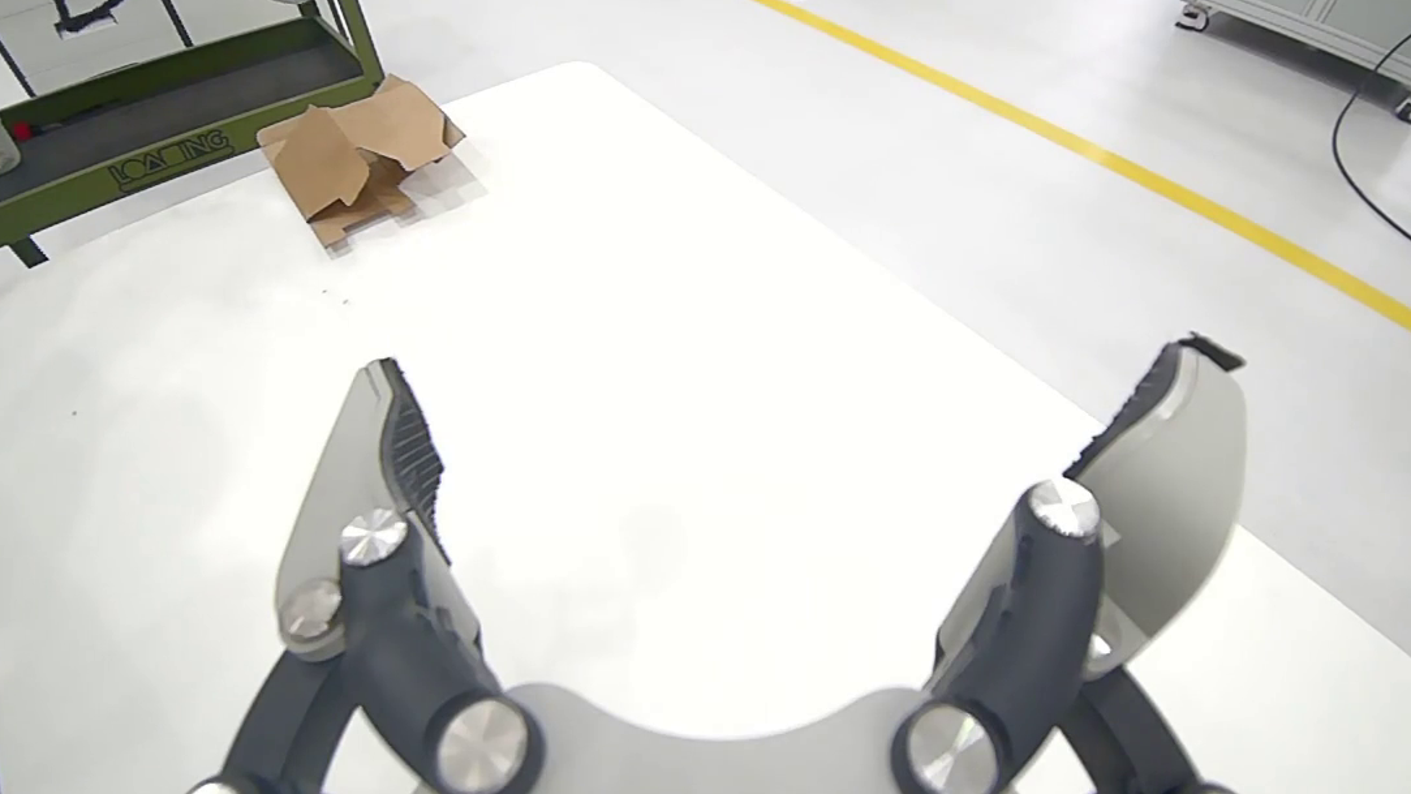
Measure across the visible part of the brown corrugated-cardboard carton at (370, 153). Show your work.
True size ≈ 14.5 cm
Edges: (286, 192), (448, 118)
Size in pixels = sqrt((448 - 286)^2 + (192 - 118)^2) = 178 px
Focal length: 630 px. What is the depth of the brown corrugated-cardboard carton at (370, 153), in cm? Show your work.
Distance = focal length * true size / size in pixels = 630 * 14.5 / 178 = 51.3 cm
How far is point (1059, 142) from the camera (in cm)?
177.7
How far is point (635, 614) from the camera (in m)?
0.329
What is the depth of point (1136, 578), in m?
0.076
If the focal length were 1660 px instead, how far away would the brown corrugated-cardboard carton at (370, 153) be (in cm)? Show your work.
Distance = focal length * true size / size in pixels = 1660 * 14.5 / 178 = 135.2 cm
